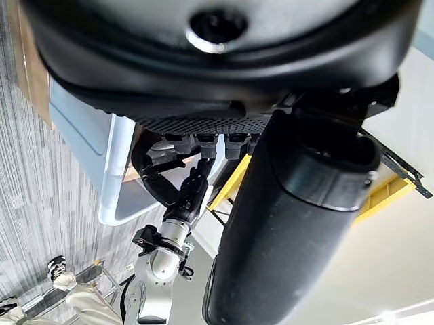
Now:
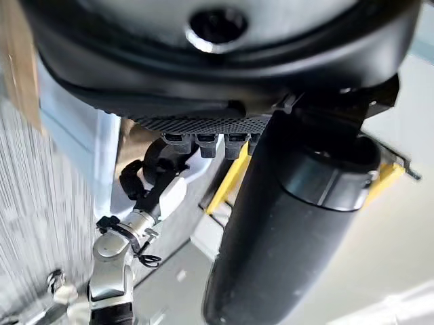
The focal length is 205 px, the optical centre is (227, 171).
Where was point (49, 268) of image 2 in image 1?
[50, 255]
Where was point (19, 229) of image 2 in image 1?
[24, 217]
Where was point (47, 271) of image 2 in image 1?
[48, 258]
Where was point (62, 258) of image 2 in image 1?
[64, 247]
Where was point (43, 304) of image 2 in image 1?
[42, 289]
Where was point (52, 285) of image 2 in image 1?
[52, 271]
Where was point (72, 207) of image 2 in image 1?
[77, 197]
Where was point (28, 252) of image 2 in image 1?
[31, 238]
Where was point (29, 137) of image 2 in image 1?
[39, 126]
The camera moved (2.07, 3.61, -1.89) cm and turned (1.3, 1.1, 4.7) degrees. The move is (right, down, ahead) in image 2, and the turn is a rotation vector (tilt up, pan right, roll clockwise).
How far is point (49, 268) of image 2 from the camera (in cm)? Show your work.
Match in image 1: (50, 255)
Lens distortion: small
Corrected for the turn = (50, 255) rotated by (-1.3, -1.1, -4.7) degrees = (49, 277)
Shift in y = 277 - 268 = 9 px, too small to triangulate
Depth by eye ≈ 106.6 cm
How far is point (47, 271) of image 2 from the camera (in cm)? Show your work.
Match in image 1: (48, 258)
Lens distortion: small
Corrected for the turn = (48, 258) rotated by (-1.3, -1.1, -4.7) degrees = (47, 280)
Shift in y = 280 - 271 = 9 px, too small to triangulate
Depth by eye ≈ 106.5 cm
